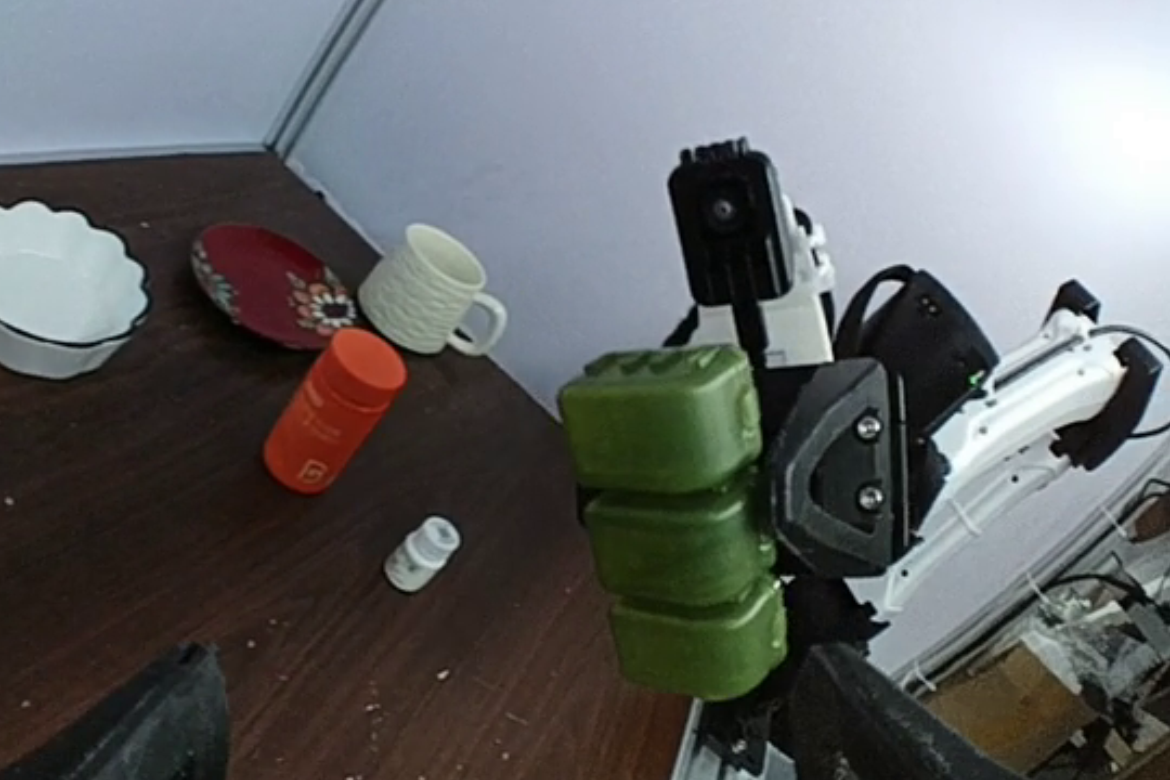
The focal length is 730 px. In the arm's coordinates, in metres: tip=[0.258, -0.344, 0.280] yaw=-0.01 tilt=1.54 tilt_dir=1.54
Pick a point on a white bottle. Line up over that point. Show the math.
White bottle: at (430, 544)
Where the gripper would land: below the picture
Gap right in the picture: about 0.086 m
Gap up in the picture: about 0.266 m
Picture right, in the arm's axes = (cos(yaw), sin(yaw)) = (cos(-0.01), sin(-0.01)) = (1.000, -0.010)
Picture up, in the arm's axes = (-sin(yaw), cos(yaw)) = (0.010, 1.000)
Move = gap right * picture right + gap up * picture up = 0.086 * (1.000, -0.010) + 0.266 * (0.010, 1.000) = (0.089, 0.265) m
Goal = tip + move = (0.258, -0.344) + (0.089, 0.265) = (0.347, -0.079) m
Length of the move = sqrt(0.089^2 + 0.265^2) = 0.280 m
Lined up already (within 0.02 m)? 0.280 >= 0.02, so no
